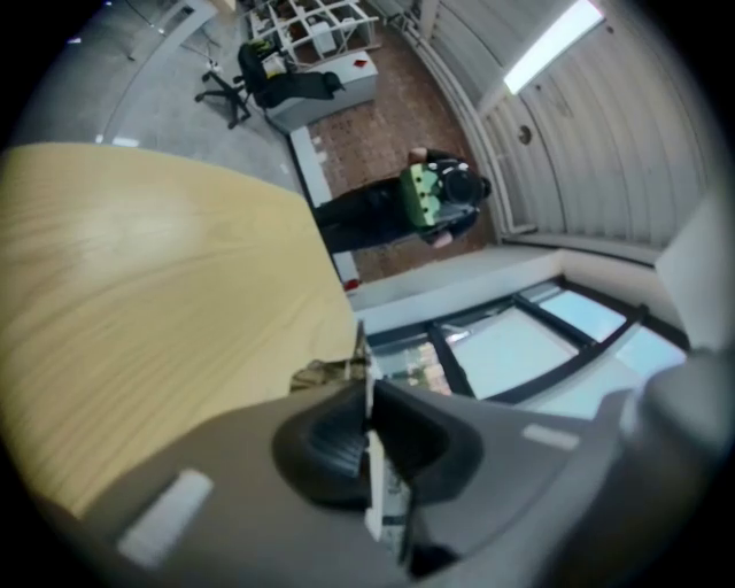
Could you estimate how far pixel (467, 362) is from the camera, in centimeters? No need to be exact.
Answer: I'd say 135 cm.
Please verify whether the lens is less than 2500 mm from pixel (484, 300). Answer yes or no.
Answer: yes
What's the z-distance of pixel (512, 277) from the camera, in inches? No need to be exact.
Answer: About 68 in.
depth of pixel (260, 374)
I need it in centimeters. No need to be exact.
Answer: Depth: 22 cm.
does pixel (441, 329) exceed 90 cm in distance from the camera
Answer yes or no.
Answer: yes
